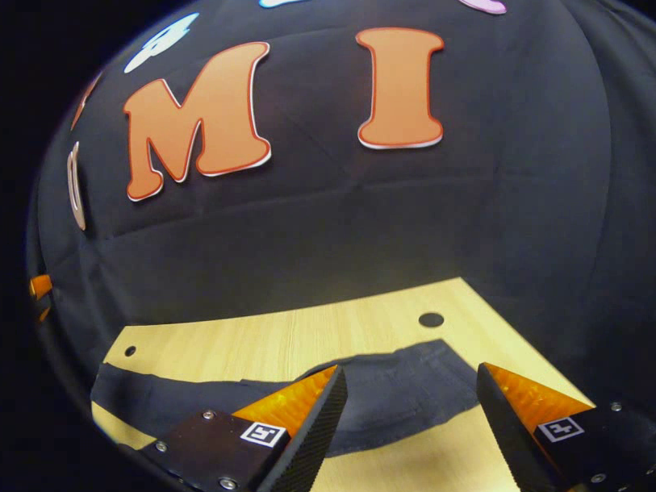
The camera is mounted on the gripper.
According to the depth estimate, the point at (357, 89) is 33.1 cm from the camera.
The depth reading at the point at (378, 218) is 43.1 cm.
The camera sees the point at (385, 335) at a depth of 43.0 cm.
